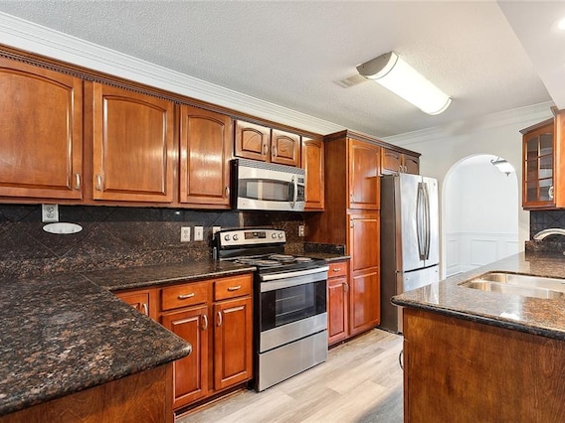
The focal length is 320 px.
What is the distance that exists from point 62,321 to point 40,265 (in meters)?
1.19

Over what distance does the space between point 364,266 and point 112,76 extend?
2742mm

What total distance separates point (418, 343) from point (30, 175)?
2177mm

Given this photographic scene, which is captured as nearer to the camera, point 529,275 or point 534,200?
point 529,275

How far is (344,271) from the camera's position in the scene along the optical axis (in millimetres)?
3108

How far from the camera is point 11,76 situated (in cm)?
174

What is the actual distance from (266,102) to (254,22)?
1.31m

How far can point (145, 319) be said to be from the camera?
1128 millimetres

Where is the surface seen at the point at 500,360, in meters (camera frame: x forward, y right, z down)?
(1.16, 0.82, 0.56)

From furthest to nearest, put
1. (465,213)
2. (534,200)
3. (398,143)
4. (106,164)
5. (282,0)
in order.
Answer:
(465,213)
(398,143)
(534,200)
(106,164)
(282,0)

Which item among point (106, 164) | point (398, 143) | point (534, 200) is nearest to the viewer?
point (106, 164)

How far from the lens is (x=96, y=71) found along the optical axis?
6.56 feet

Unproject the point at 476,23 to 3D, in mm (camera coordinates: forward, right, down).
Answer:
(1837, 1154, -1117)

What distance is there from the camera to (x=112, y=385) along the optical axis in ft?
2.63

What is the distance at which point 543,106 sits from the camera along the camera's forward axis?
3.12 meters

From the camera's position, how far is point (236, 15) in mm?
1813

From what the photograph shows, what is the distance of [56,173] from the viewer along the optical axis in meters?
1.86

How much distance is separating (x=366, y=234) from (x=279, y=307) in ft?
4.52

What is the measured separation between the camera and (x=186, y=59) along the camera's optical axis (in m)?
2.33

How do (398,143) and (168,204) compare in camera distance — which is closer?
(168,204)

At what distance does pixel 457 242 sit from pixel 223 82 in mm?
5802

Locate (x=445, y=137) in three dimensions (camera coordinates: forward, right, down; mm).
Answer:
(3961, 2076, -944)

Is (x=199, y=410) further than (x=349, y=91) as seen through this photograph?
No
